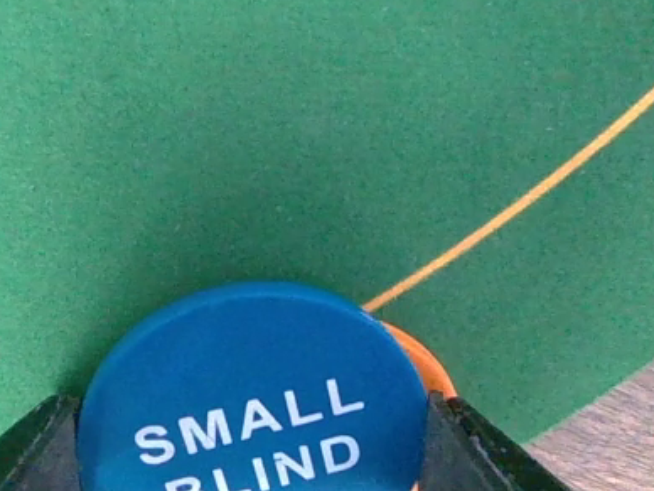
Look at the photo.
the point at (525, 139) distance from viewpoint ... 9 cm
camera depth of the point at (410, 296) ... 10 cm
the point at (629, 228) range from camera ... 10 cm
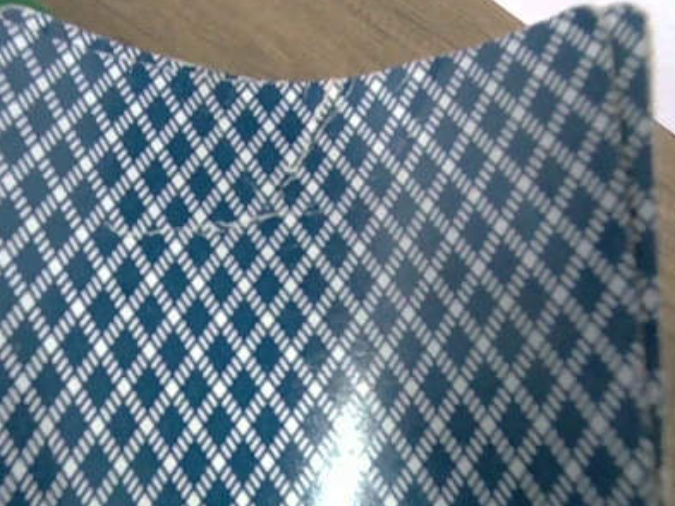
the point at (255, 129) distance from viewpoint ... 6 cm
camera depth of the point at (352, 265) ... 6 cm
the point at (418, 263) range from camera ... 6 cm
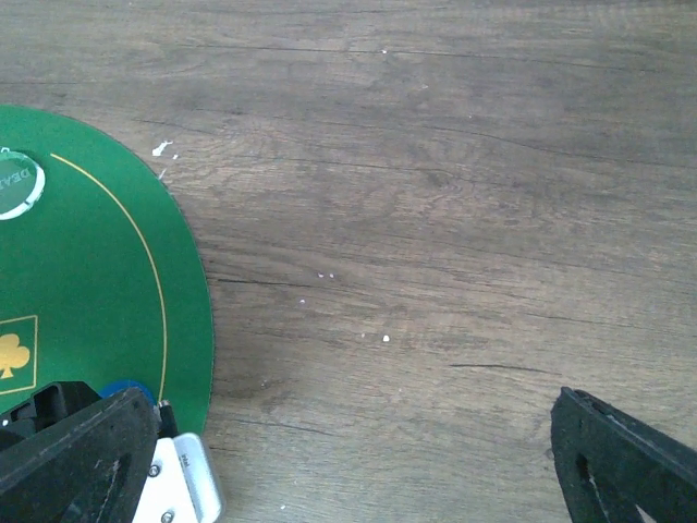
the point at (472, 100) distance from viewpoint ... 38 cm
camera depth of the point at (149, 145) ... 38 cm
the point at (435, 459) range from camera ... 30 cm
